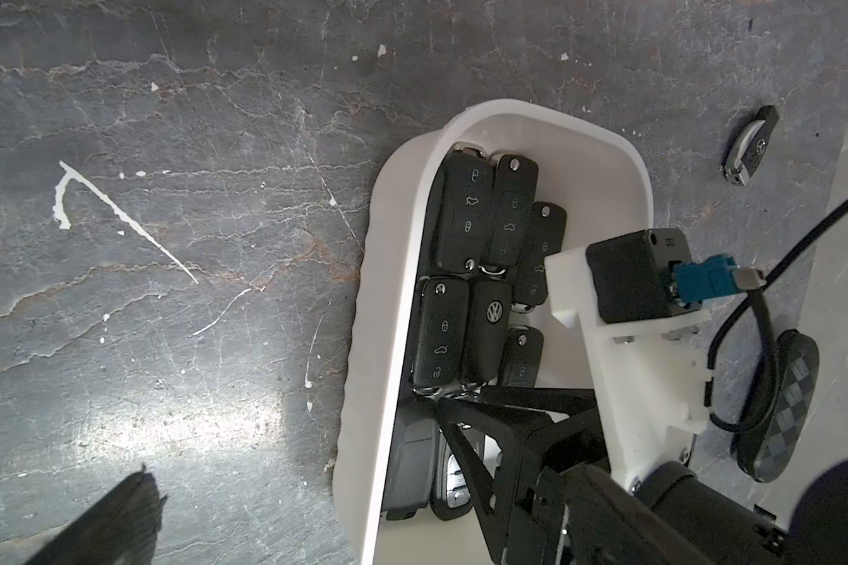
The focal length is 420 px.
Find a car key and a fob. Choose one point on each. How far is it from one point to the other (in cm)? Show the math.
Car key: pixel (446, 293), depth ≈ 24.3 cm
Fob: pixel (547, 221), depth ≈ 27.0 cm
Offset in the image plane ≈ 8.0 cm
Depth offset = 27.0 - 24.3 = 2.7 cm
Total distance = √(offset in the image plane² + depth offset²) = √(8.0² + 2.7²) = 8.4 cm
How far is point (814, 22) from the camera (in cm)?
42.1
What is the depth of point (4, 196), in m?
0.162
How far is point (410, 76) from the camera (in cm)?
23.0
